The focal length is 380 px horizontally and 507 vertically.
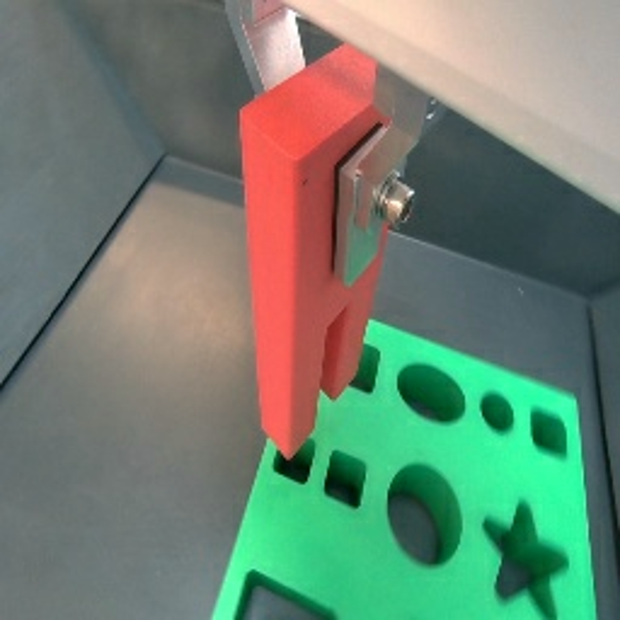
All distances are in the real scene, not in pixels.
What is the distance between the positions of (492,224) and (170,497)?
387 millimetres

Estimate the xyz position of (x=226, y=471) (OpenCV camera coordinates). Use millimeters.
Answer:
(-65, 104, 322)

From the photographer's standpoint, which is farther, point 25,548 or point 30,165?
point 30,165

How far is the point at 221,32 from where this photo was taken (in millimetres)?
407

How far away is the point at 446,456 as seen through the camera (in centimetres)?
28.2

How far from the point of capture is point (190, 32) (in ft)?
1.37

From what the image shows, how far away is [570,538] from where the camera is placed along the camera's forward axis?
259 millimetres

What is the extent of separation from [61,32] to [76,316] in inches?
9.96

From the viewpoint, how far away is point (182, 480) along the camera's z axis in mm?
317

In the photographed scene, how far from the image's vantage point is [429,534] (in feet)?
0.99

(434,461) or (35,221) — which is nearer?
(434,461)

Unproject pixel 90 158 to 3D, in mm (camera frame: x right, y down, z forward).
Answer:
(-249, -133, 439)

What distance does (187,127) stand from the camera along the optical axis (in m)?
0.48

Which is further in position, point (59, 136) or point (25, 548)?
point (59, 136)

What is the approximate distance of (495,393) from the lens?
1.015 ft

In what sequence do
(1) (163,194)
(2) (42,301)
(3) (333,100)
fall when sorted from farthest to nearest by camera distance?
(1) (163,194)
(2) (42,301)
(3) (333,100)

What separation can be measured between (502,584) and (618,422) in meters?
0.16

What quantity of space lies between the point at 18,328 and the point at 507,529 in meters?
0.44

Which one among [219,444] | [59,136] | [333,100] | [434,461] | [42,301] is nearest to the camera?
[333,100]

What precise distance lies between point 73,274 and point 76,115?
14.3 cm

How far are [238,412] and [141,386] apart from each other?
95 mm

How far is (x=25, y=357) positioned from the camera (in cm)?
36.5

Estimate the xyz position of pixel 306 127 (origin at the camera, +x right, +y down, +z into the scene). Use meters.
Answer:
(0.001, -0.038, 0.105)
